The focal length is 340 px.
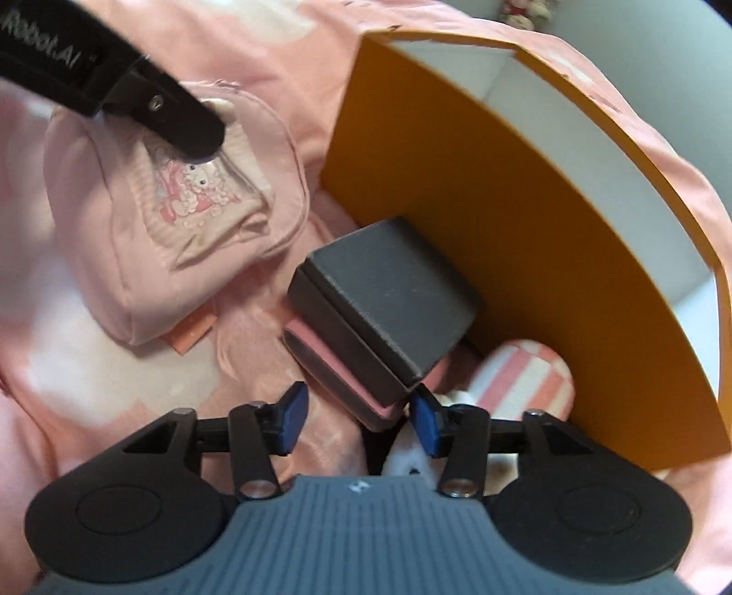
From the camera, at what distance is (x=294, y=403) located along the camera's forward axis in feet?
0.35

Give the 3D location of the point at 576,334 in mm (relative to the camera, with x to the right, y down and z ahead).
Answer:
(99, 11, 135)

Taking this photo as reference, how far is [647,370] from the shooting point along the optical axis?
0.368 feet

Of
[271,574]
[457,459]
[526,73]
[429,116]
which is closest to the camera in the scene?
[271,574]

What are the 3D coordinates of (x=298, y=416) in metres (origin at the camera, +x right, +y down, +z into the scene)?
(-0.020, 0.035, 0.110)

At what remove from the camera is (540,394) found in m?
0.13

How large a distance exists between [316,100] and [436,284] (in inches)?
5.87

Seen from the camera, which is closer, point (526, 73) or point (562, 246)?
point (562, 246)

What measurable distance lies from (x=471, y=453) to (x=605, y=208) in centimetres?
29.5

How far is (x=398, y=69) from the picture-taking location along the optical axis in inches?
4.85

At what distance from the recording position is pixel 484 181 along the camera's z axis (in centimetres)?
13.0

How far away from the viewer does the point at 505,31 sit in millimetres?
490

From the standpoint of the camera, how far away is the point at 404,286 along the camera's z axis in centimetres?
14.3

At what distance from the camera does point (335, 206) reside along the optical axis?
0.672 feet

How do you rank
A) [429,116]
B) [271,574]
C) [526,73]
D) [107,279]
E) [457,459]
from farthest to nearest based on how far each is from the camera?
1. [526,73]
2. [429,116]
3. [107,279]
4. [457,459]
5. [271,574]

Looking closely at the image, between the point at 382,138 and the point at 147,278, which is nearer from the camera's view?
the point at 147,278

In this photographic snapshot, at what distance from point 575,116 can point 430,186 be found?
197mm

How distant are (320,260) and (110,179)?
0.09m

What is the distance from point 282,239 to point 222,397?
0.07 metres

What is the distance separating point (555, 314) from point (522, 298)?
0.70 inches

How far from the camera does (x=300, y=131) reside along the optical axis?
0.19 metres

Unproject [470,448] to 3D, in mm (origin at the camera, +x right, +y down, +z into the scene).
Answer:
(25, 32, 71)

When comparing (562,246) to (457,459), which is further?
(562,246)
